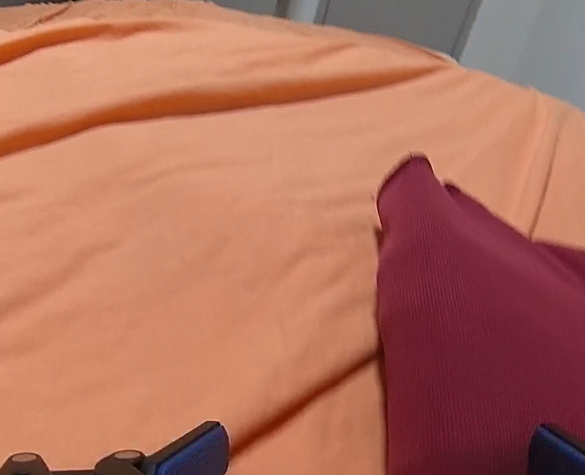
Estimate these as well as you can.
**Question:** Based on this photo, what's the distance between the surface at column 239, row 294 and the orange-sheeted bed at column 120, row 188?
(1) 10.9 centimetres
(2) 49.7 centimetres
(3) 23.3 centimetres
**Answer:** 1

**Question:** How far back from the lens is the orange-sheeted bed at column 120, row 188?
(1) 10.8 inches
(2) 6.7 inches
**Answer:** 1

